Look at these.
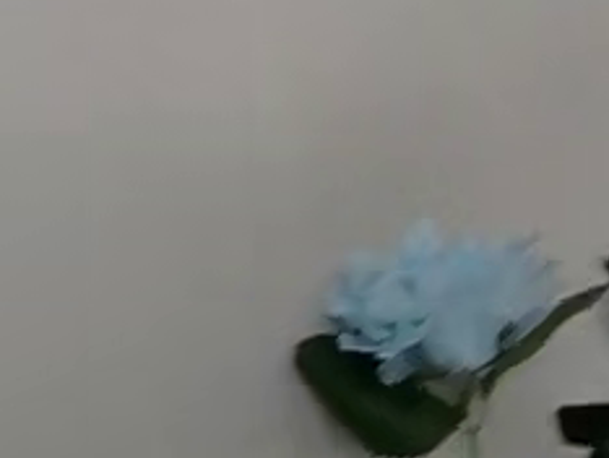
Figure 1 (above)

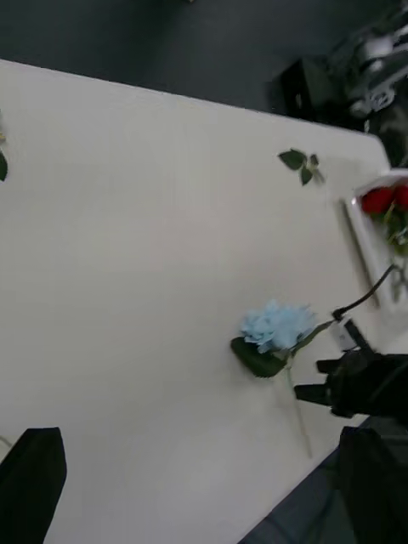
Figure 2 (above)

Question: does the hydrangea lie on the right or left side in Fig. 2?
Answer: right

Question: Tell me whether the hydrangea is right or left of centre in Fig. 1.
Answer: right

